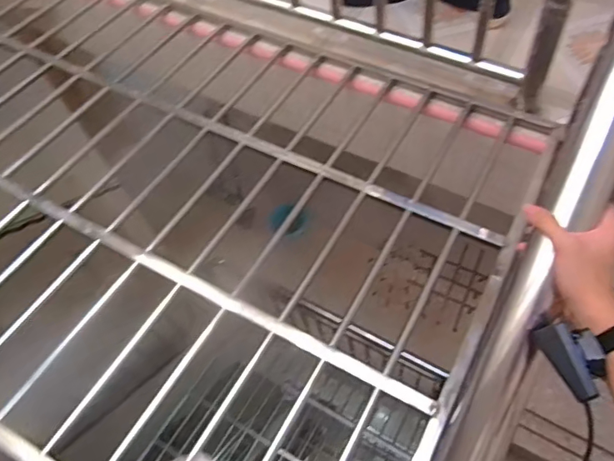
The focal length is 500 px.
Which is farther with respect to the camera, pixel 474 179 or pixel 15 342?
pixel 474 179

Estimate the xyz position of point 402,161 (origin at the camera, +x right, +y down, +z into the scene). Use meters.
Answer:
(0.279, -0.200, 1.408)

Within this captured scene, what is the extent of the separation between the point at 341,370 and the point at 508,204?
662 mm

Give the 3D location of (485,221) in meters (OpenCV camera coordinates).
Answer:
(0.486, -0.027, 1.318)

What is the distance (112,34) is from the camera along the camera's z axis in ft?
5.929

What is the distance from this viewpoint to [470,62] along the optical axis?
1223 millimetres

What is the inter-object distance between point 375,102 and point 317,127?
0.695 ft

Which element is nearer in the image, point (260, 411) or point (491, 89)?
point (260, 411)

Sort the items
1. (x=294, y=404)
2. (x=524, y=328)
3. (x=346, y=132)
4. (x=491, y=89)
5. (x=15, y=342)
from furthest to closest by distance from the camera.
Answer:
(x=346, y=132) → (x=491, y=89) → (x=15, y=342) → (x=294, y=404) → (x=524, y=328)

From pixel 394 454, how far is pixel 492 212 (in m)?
0.686

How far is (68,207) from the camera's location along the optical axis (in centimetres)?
122.2

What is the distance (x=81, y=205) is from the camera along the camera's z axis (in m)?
1.223

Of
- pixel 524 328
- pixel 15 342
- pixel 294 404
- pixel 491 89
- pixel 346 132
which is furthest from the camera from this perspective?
pixel 346 132

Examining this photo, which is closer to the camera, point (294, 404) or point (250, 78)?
point (294, 404)

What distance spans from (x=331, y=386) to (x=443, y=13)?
126.5cm

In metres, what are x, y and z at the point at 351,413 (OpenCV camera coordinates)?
(0.085, 0.319, 0.911)

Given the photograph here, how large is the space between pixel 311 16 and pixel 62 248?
0.873 meters

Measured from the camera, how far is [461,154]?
51.38 inches

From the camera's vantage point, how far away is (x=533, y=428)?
1.155 meters

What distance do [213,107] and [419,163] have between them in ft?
2.271

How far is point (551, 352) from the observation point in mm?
452

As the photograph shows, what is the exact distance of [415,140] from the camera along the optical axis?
1365 mm

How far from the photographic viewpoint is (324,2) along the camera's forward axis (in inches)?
63.65
